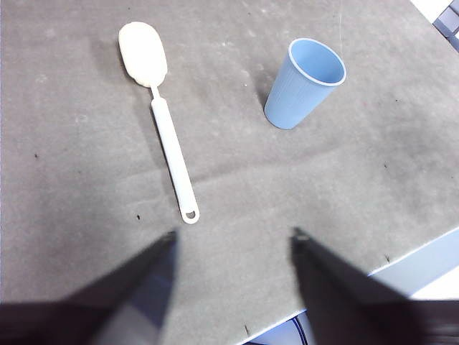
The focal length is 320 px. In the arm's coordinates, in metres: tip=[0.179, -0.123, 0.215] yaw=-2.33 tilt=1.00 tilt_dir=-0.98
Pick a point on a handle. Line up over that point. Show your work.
Handle: pixel (177, 168)
Spot straight below the gripper: (160, 327)
Gap right in the picture ≈ -0.005 m (measured parallel to the ground, though from here the point appears right of the landing spot)
Gap up in the picture ≈ 0.161 m
Picture right, in the arm's axes = (cos(yaw), sin(yaw)) = (cos(-2.33), sin(-2.33)) = (-0.688, -0.725)
Picture up, in the arm's axes = (-sin(yaw), cos(yaw)) = (0.725, -0.688)
Move = gap right × picture right + gap up × picture up = -0.005 × (-0.688, -0.725) + 0.161 × (0.725, -0.688) = (0.120, -0.107) m
New position = tip + move = (0.179, -0.123) + (0.120, -0.107) = (0.299, -0.230) m
Distance to move = √(0.120² + (-0.107)²) = 0.161 m
Lined up to begin with (within 0.02 m)? 0.161 ≥ 0.02, so no
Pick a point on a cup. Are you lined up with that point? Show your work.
Cup: pixel (295, 88)
Spot straight below the gripper: (160, 327)
Gap right in the picture ≈ 0.122 m
Gap up in the picture ≈ 0.266 m
Picture right, in the arm's axes = (cos(yaw), sin(yaw)) = (cos(-2.33), sin(-2.33)) = (-0.688, -0.725)
Picture up, in the arm's axes = (-sin(yaw), cos(yaw)) = (0.725, -0.688)
Move = gap right × picture right + gap up × picture up = 0.122 × (-0.688, -0.725) + 0.266 × (0.725, -0.688) = (0.109, -0.271) m
New position = tip + move = (0.179, -0.123) + (0.109, -0.271) = (0.288, -0.394) m
Distance to move = √(0.109² + (-0.271)²) = 0.292 m
Lined up (within 0.02 m)? 0.292 ≥ 0.02, so no
